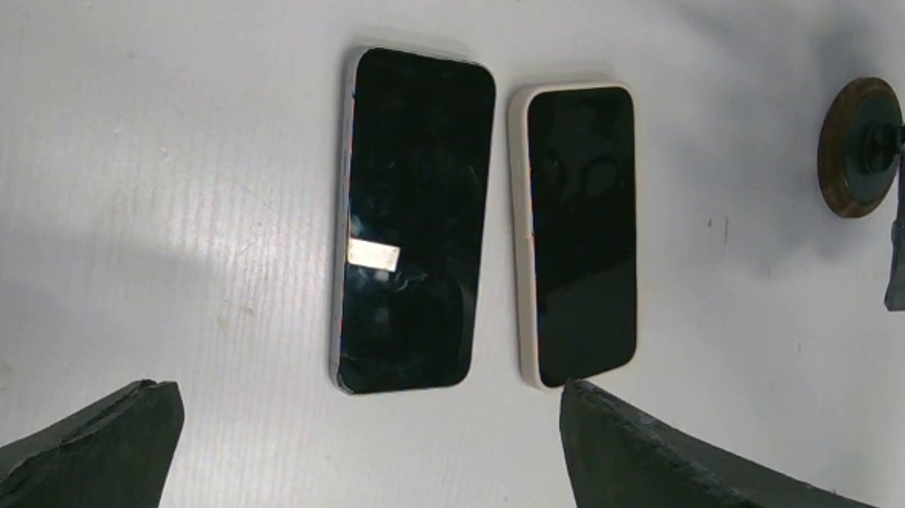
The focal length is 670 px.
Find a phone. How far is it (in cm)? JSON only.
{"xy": [418, 98], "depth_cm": 27.8}
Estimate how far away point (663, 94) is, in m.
0.356
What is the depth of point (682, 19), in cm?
35.5
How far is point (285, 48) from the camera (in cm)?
25.6
